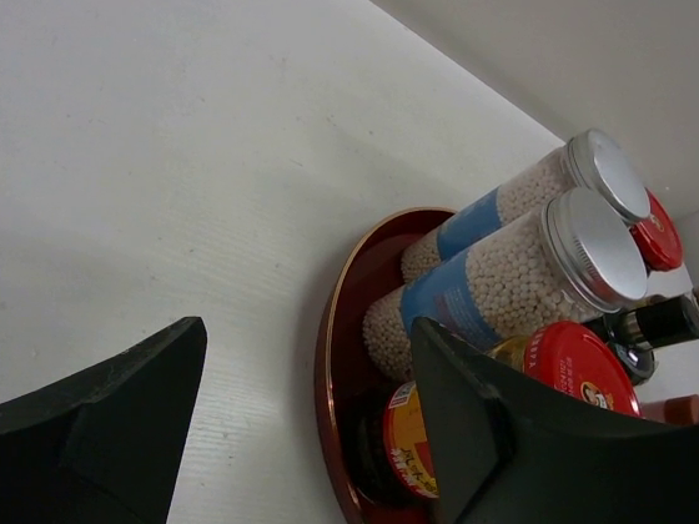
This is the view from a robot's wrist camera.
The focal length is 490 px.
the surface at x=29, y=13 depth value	27 centimeters.
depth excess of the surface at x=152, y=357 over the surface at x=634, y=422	3 centimeters.
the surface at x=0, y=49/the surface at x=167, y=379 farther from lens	The surface at x=0, y=49.
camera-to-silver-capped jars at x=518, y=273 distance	23 centimeters.
